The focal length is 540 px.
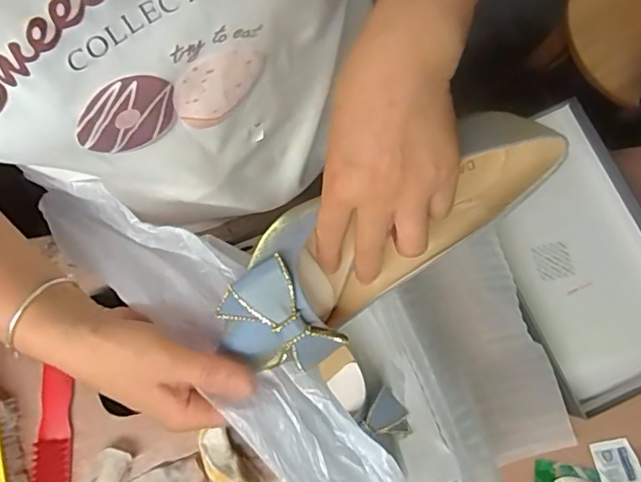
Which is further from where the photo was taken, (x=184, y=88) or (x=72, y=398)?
(x=72, y=398)

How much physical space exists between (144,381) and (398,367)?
0.916 ft

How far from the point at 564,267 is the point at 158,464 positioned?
0.48 m

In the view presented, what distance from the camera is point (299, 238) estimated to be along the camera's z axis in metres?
0.34

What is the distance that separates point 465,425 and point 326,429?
172 mm

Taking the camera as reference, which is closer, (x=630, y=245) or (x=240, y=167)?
(x=240, y=167)

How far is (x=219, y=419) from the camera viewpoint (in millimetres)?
340

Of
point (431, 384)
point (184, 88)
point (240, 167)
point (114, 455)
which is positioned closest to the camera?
point (184, 88)

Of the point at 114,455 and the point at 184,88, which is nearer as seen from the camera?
the point at 184,88

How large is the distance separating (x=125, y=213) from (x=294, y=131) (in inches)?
5.50

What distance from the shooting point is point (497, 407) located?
586 millimetres

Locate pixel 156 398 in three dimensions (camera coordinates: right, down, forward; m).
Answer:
(-0.099, 0.095, 0.328)

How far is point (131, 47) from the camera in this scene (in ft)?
0.82

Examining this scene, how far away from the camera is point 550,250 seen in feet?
2.01

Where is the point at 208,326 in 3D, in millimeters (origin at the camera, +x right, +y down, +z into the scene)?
(-73, 56, 356)

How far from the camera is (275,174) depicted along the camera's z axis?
431 mm

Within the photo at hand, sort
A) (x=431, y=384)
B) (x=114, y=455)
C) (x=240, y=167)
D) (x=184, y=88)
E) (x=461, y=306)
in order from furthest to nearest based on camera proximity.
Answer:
(x=461, y=306) > (x=114, y=455) > (x=431, y=384) > (x=240, y=167) > (x=184, y=88)

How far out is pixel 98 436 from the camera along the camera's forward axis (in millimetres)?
554

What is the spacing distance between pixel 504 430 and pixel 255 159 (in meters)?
0.40

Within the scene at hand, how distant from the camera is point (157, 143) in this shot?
0.31 metres

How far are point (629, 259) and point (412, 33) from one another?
44.6 centimetres

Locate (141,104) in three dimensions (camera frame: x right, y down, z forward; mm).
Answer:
(-91, -70, 275)

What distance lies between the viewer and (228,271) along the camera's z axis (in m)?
0.37
